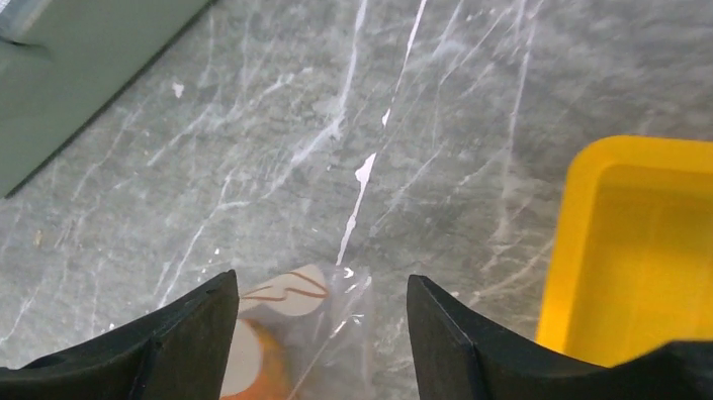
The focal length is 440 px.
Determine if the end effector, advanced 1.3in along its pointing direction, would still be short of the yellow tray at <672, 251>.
yep
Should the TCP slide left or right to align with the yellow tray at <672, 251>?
Relative to the end effector, the yellow tray at <672, 251> falls on the right.
